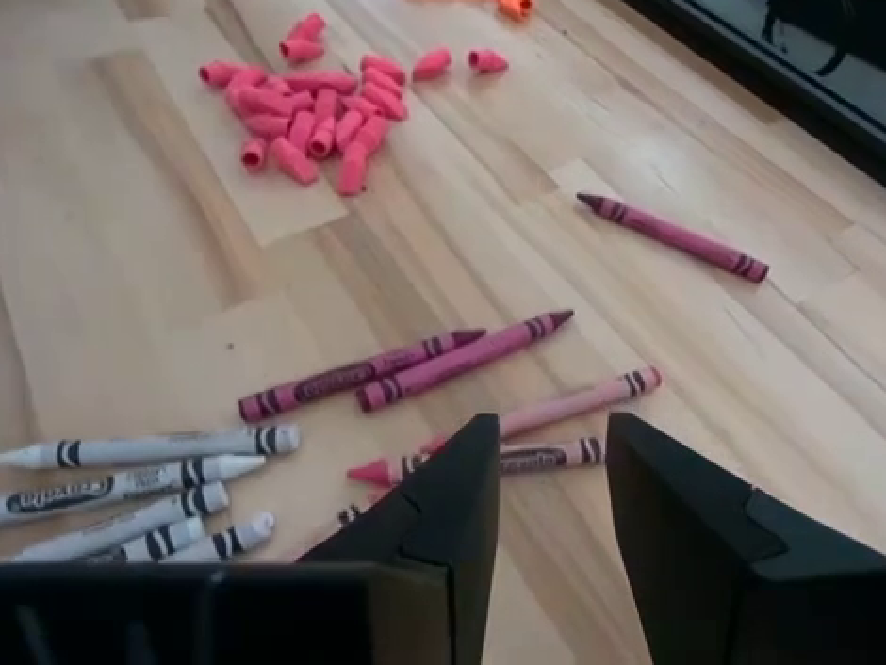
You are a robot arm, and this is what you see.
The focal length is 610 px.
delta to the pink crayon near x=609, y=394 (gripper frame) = Right by 2.8 centimeters, down by 4.5 centimeters and forward by 10.6 centimeters
